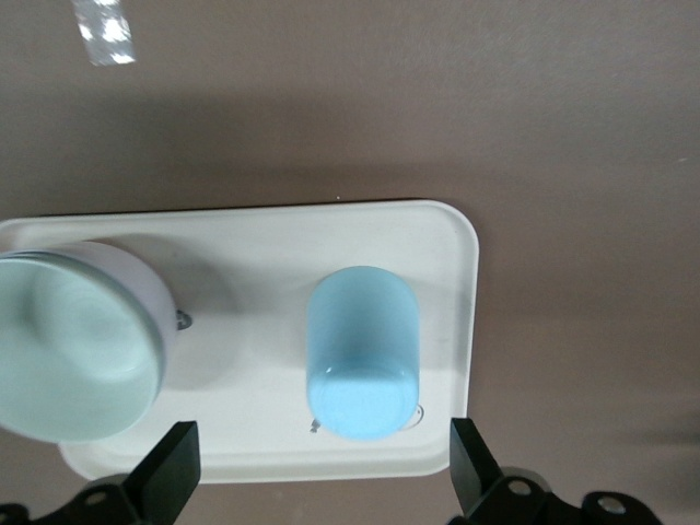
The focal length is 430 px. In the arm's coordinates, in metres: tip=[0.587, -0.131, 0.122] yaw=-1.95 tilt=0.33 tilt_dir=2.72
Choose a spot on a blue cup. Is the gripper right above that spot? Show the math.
Blue cup: at (363, 363)
Where the gripper would land: (333, 350)
Gap right in the picture ≈ 0.014 m
Gap up in the picture ≈ -0.001 m
Picture right, in the arm's axes = (cos(yaw), sin(yaw)) = (cos(-1.95), sin(-1.95)) = (-0.370, -0.929)
Picture up, in the arm's axes = (-sin(yaw), cos(yaw)) = (0.929, -0.370)
Move = gap right × picture right + gap up × picture up = 0.014 × (-0.370, -0.929) + (-0.001) × (0.929, -0.370) = (-0.006, -0.013) m
Target = tip + move = (0.587, -0.131) + (-0.006, -0.013) = (0.581, -0.144) m
Length of the move = √((-0.006)² + (-0.013)²) = 0.014 m
Lined up (within 0.02 m)? 0.014 < 0.02, so yes
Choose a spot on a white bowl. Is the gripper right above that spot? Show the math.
White bowl: at (89, 323)
Where the gripper would land: (333, 350)
Gap right in the picture ≈ -0.164 m
Gap up in the picture ≈ -0.019 m (measured parallel to the ground, though from here the point appears above the landing spot)
Picture right, in the arm's axes = (cos(yaw), sin(yaw)) = (cos(-1.95), sin(-1.95)) = (-0.370, -0.929)
Picture up, in the arm's axes = (-sin(yaw), cos(yaw)) = (0.929, -0.370)
Move = gap right × picture right + gap up × picture up = -0.164 × (-0.370, -0.929) + (-0.019) × (0.929, -0.370) = (0.043, 0.159) m
Target = tip + move = (0.587, -0.131) + (0.043, 0.159) = (0.630, 0.028) m
Length of the move = √(0.043² + 0.159²) = 0.165 m
Lined up (within 0.02 m)? 0.165 ≥ 0.02, so no
